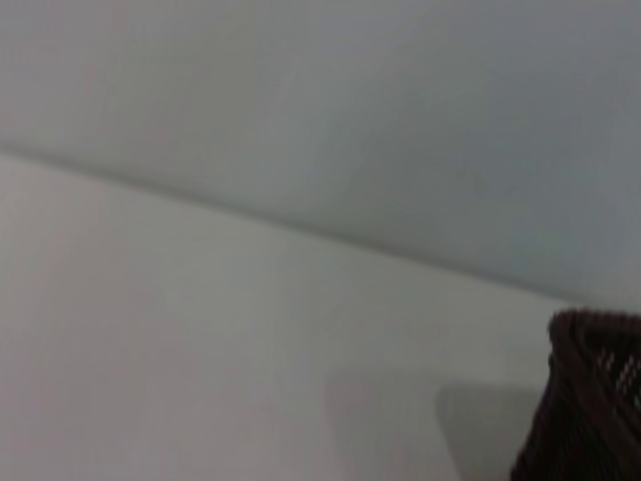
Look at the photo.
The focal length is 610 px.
Input: Give the pixel coordinates of the basket.
Output: x=591, y=402
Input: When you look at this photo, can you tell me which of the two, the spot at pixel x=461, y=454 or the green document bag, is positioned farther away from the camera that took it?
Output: green document bag not visible
